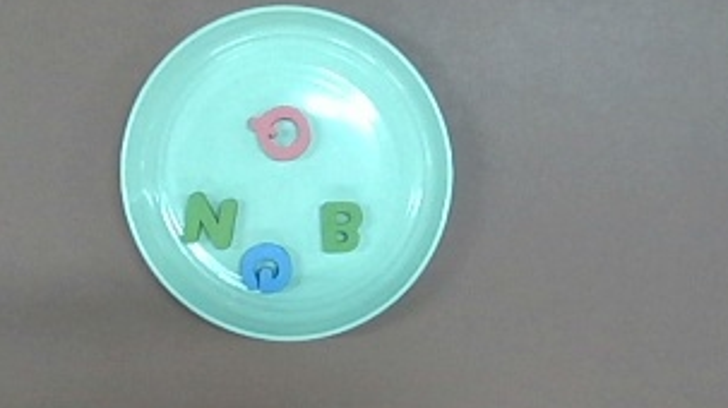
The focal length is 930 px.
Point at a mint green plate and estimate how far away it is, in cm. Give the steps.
Pixel: (284, 145)
Endpoints: (285, 8), (285, 339)
Apparent span = 339 - 8 = 331 px
Real span ≈ 19.8 cm
Distance = focal length × real span / apparent span = 930 × 19.8 / 331 = 55.6 cm
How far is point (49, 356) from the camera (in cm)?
60.4
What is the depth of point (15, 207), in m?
0.587
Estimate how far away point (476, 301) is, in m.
0.591
